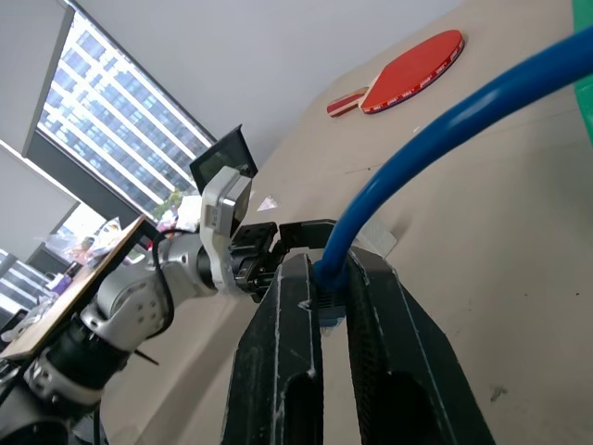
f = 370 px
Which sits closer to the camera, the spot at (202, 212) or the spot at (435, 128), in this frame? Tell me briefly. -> The spot at (435, 128), I think.
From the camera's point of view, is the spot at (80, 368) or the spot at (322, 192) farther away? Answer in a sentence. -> That's the spot at (322, 192).
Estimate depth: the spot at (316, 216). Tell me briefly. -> Around 42.5 centimetres.
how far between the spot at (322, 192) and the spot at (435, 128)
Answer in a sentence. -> That's roughly 39.9 centimetres.
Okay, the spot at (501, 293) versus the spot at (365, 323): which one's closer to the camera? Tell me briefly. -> The spot at (365, 323), it seems.
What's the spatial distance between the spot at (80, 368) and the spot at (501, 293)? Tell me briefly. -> Around 31.1 centimetres, point to point.
